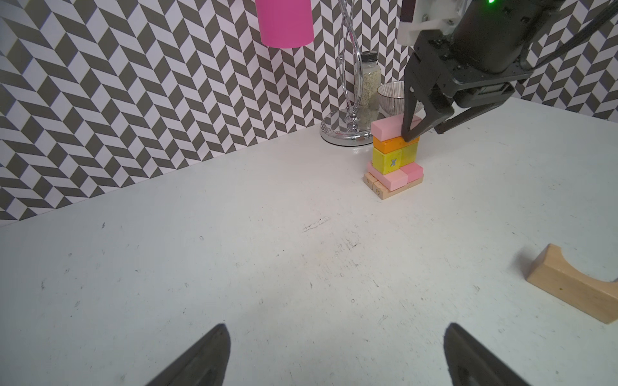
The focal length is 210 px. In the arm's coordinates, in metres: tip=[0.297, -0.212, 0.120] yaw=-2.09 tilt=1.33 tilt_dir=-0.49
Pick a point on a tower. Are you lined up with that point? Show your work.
Tower: pixel (394, 160)
Going straight down, the gripper lands: below the image
Gap right in the image ≈ 0.086 m
Gap up in the image ≈ 0.237 m
Image right, in the arm's axes = (cos(yaw), sin(yaw)) = (cos(-2.09), sin(-2.09)) = (-0.496, -0.868)
Image up, in the arm's axes = (-sin(yaw), cos(yaw)) = (0.868, -0.496)
Move = gap right · image right + gap up · image up = 0.086 · (-0.496, -0.868) + 0.237 · (0.868, -0.496) = (0.163, -0.192) m
New position = tip + move = (0.297, -0.212) + (0.163, -0.192) = (0.460, -0.404) m
Distance to move = √(0.163² + (-0.192)²) = 0.252 m
Lined up (within 0.02 m)? 0.252 ≥ 0.02, so no
